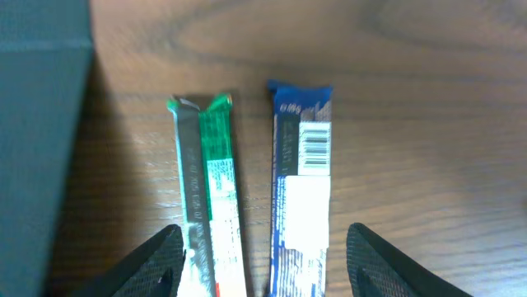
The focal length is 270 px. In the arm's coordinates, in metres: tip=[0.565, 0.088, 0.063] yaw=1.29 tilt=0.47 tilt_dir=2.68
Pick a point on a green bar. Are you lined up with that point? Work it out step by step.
Green bar: at (206, 215)
Spot straight below the gripper: (251, 208)
Offset right in the image ≈ -0.026 m
Offset up in the image ≈ -0.002 m
Image right, in the arm's axes = (cos(yaw), sin(yaw)) = (cos(1.29), sin(1.29)) = (0.277, 0.961)
Image up, in the arm's axes = (-sin(yaw), cos(yaw)) = (-0.961, 0.277)
Move = offset right * image right + offset up * image up = -0.026 * (0.277, 0.961) + (-0.002) * (-0.961, 0.277) = (-0.005, -0.026) m
Goal = tip + move = (0.565, 0.088) + (-0.005, -0.026) = (0.560, 0.062) m
Length of the move = sqrt((-0.005)^2 + (-0.026)^2) = 0.026 m
Lined up (within 0.02 m)? 0.026 >= 0.02, so no
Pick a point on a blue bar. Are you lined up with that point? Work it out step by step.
Blue bar: at (304, 190)
Spot straight below the gripper: (251, 208)
Offset right in the image ≈ 0.030 m
Offset up in the image ≈ 0.013 m
Image right, in the arm's axes = (cos(yaw), sin(yaw)) = (cos(1.29), sin(1.29)) = (0.277, 0.961)
Image up, in the arm's axes = (-sin(yaw), cos(yaw)) = (-0.961, 0.277)
Move = offset right * image right + offset up * image up = 0.030 * (0.277, 0.961) + 0.013 * (-0.961, 0.277) = (-0.004, 0.032) m
Goal = tip + move = (0.565, 0.088) + (-0.004, 0.032) = (0.561, 0.120) m
Length of the move = sqrt((-0.004)^2 + 0.032^2) = 0.032 m
Lined up (within 0.02 m)? 0.032 >= 0.02, so no
